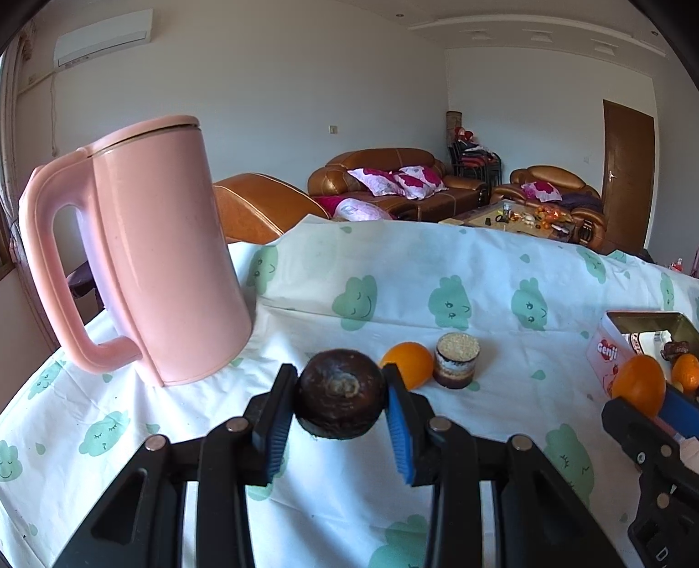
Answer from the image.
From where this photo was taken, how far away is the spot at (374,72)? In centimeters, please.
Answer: 260.8 centimetres
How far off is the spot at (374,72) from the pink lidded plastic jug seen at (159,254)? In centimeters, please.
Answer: 352.4 centimetres
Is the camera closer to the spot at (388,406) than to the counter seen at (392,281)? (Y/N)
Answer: Y
